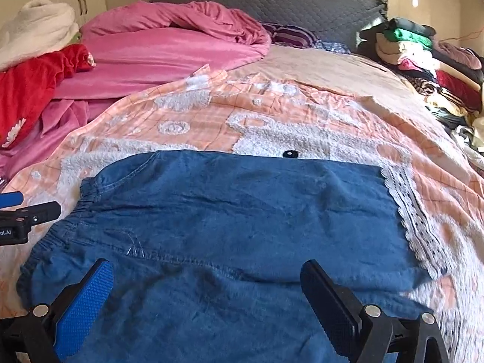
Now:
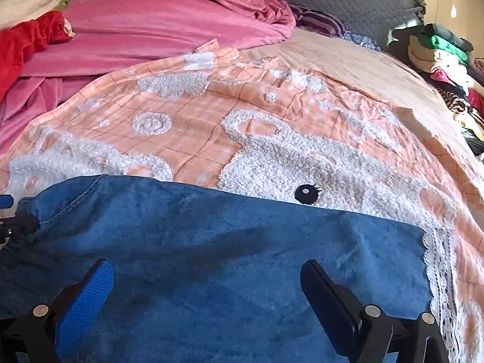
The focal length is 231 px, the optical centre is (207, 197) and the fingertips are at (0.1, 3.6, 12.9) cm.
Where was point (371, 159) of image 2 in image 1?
[335, 132]
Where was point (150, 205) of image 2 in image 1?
[195, 165]
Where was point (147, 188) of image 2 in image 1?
[190, 155]
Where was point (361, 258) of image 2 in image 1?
[333, 182]
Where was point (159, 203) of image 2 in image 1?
[200, 163]
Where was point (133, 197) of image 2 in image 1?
[183, 160]
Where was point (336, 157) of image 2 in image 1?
[309, 134]
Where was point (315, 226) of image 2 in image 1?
[298, 168]
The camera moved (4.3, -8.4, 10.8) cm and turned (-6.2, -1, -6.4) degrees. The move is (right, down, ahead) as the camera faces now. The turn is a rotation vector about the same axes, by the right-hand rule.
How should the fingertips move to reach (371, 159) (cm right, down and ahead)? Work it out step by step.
In image 1: (335, 132)
Lens distortion: too large to triangulate
Depth by eye ≈ 25.0 cm
Right of the camera ≈ 22.2 cm
Down from the camera ≈ -5.1 cm
Offset = (right, down, depth) - fingertips = (22.2, -5.1, 25.0) - (0.1, 3.6, 12.9) = (22.1, -8.7, 12.1) cm
Between the fingers? no
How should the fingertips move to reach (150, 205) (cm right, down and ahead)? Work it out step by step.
In image 1: (195, 165)
Lens distortion: small
Without the rotation = (195, 165) rotated by (6.2, 1, 6.4) degrees = (204, 138)
Disparity in y = 138 - 205 = -67 px
Pixels from centre = 138 - 197 = -59 px
Depth = (focal length * move down - pixels from centre * move ahead) / disparity = (231 * (-8.4) - (-59) * 10.8) / (-67) = (-1940.4 - (-637.2)) / (-67) = -1303.2 / (-67) = 19.5 cm
Right of the camera = (x - centre x) * depth / focal length = (150 - 207) * 19.5 / 231 = -4.8 cm
Down from the camera = (y - centre y) * depth / focal length = (205 - 197) * 19.5 / 231 = 0.7 cm
Offset = (right, down, depth) - fingertips = (-4.8, 0.7, 19.5) - (0.1, 3.6, 12.9) = (-4.9, -2.9, 6.6) cm
Between the fingers? no
